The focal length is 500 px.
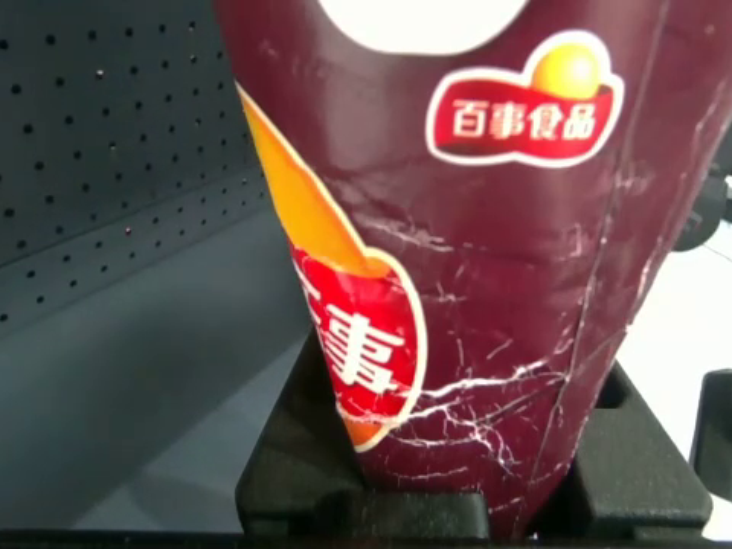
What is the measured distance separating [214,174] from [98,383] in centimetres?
20.8

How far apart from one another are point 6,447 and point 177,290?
0.158 meters

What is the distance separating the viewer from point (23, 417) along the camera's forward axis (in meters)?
0.318

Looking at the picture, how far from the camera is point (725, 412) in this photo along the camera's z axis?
0.424 metres

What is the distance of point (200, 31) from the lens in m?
0.391

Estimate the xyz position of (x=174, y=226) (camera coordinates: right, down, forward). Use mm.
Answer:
(-163, -42, 450)

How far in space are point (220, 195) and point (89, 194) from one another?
13.0 centimetres

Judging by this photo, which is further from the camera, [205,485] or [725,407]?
[725,407]

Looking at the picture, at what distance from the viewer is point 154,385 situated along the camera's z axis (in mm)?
352

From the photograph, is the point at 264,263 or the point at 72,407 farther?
the point at 264,263

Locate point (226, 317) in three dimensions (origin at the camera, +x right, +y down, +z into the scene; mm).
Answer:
(-109, 34, 412)

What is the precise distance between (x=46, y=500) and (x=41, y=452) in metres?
0.032

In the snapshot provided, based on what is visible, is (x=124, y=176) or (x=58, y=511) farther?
(x=124, y=176)

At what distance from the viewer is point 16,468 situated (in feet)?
0.961

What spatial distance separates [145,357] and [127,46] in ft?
0.686

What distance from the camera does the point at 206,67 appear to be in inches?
16.14

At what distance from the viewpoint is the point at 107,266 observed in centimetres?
40.7

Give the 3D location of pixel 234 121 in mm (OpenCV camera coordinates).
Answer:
(-115, -137, 462)

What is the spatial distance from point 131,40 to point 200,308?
0.640 feet

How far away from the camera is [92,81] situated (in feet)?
1.100

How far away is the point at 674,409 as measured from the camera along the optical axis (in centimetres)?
43.2
